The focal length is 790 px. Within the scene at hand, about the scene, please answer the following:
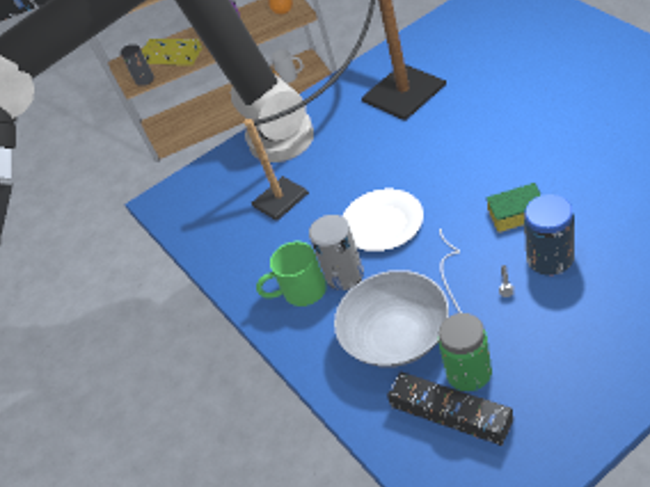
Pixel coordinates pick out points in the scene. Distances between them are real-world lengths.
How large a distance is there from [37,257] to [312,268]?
174.7cm

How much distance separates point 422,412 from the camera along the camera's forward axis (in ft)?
3.70

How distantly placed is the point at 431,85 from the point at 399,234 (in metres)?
0.39

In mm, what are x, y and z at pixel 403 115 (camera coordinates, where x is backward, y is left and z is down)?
(-1587, -159, -251)

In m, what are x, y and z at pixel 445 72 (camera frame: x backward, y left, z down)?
(-1.672, -0.253, -0.355)

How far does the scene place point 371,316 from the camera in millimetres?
1280

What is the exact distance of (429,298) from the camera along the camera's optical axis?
1.25 metres

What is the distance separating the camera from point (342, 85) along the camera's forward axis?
172.0cm

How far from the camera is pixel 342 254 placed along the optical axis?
127.9 cm

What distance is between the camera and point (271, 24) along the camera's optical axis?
2.89 m

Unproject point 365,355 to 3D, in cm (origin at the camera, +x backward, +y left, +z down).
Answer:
(-122.1, -6.3, 17.3)

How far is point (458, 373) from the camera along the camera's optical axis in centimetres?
111.6

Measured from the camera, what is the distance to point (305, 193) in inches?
59.60

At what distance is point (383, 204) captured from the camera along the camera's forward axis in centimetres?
144.9
